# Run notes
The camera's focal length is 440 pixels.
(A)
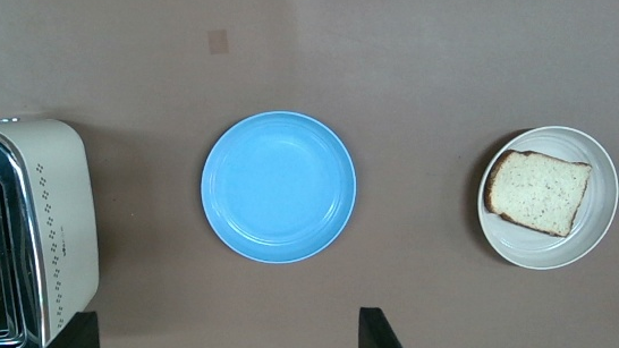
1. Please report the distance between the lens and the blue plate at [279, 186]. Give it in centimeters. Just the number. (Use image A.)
58.0
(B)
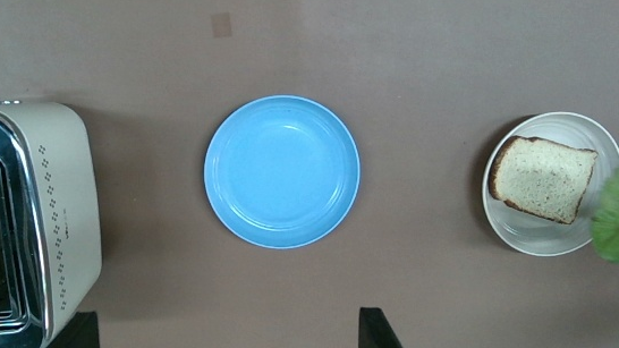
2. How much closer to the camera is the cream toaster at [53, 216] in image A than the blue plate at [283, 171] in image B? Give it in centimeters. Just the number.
14.3
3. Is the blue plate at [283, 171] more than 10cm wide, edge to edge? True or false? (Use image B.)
True
